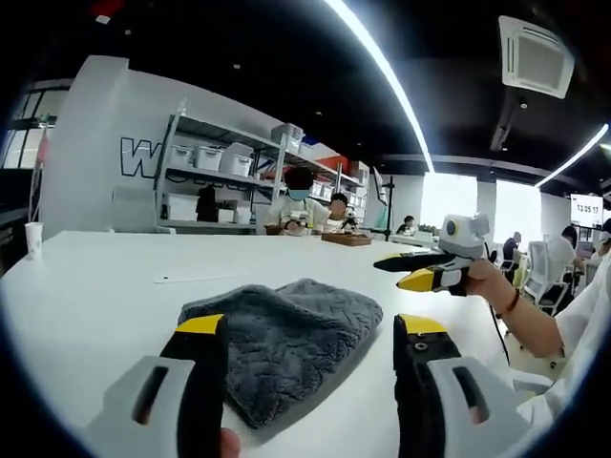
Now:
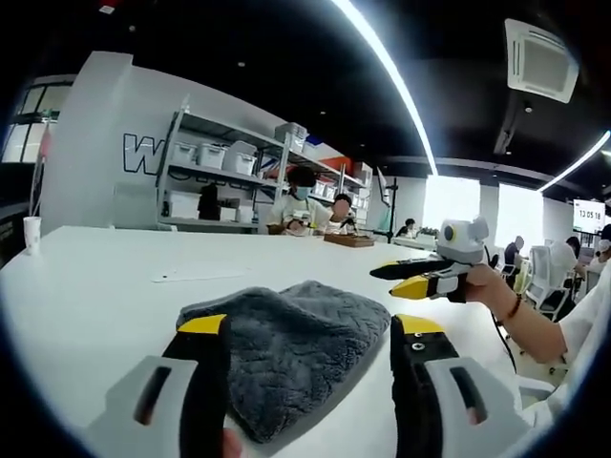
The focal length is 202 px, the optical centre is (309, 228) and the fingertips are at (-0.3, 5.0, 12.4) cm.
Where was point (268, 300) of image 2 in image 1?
[264, 296]
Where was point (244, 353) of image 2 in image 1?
[241, 345]
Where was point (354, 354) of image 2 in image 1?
[345, 346]
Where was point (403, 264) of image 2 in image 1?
[406, 257]
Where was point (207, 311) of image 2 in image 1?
[206, 308]
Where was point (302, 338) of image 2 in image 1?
[295, 331]
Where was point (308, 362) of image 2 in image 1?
[301, 353]
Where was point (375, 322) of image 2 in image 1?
[366, 317]
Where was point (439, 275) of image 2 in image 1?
[443, 268]
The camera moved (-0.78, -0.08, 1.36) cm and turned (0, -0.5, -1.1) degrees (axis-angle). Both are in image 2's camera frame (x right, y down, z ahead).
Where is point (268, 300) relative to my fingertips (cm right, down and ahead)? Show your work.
Match in image 1: (264, 296)
Lens distortion: small
With the camera's turn undone = (264, 296) rotated by (0, 0.5, 1.1) degrees = (265, 295)
Parallax in y = 295 - 300 = -5 px, too small to triangulate
Depth by eye ≈ 21.0 cm
Right of the camera ≈ -4.4 cm
Down from the camera ≈ 7.9 cm
From the fingertips = (right, down, depth) - fingertips = (-4.4, 7.9, 21.0) - (-0.3, 5.0, 12.4) = (-4.1, 2.9, 8.6) cm
Between the fingers? no
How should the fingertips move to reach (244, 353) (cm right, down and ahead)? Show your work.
Match in image 1: (241, 345)
Lens distortion: too large to triangulate
Depth by eye ≈ 14.2 cm
Right of the camera ≈ -5.5 cm
Down from the camera ≈ 10.6 cm
From the fingertips = (right, down, depth) - fingertips = (-5.5, 10.6, 14.2) - (-0.3, 5.0, 12.4) = (-5.2, 5.6, 1.8) cm
Between the fingers? no
